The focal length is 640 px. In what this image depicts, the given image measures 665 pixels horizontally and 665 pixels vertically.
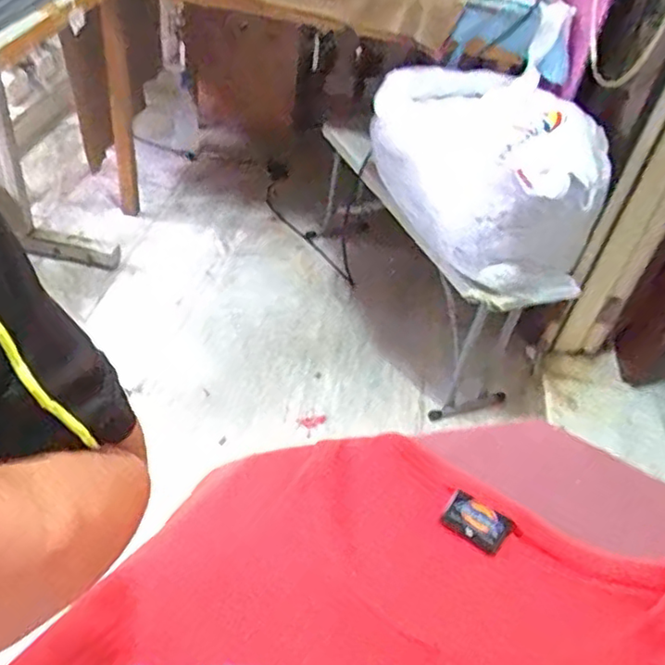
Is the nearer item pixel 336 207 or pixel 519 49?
pixel 519 49

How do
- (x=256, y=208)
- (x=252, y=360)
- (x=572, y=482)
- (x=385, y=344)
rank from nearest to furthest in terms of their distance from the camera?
(x=572, y=482)
(x=252, y=360)
(x=385, y=344)
(x=256, y=208)

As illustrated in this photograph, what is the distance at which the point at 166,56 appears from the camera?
7.659 ft

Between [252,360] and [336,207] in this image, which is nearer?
[252,360]

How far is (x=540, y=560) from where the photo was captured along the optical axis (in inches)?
15.50

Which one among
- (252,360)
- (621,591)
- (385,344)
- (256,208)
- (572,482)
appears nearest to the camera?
(621,591)

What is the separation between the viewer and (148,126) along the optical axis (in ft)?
7.94

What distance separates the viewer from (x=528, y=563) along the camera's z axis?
1.286ft

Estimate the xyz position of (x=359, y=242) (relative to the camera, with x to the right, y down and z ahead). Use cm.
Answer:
(7.5, -24.6, 175.8)

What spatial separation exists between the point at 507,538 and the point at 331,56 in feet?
6.46

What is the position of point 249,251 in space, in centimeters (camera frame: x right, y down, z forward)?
(-26.7, -26.1, 207.9)

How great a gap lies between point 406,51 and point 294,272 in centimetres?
67.3

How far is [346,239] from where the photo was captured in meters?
1.80

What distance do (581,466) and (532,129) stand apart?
0.93 metres

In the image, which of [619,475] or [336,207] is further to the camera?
[336,207]

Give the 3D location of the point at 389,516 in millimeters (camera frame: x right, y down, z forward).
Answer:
(36, 117, 410)

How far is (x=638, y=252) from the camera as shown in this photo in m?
1.63

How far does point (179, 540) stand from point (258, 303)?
1.41 m

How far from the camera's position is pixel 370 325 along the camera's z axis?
1782 mm

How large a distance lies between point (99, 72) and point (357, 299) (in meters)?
0.92

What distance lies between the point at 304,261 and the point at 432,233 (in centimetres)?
63.3

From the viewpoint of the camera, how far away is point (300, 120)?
2.05 m

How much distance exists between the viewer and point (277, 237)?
2.05 metres
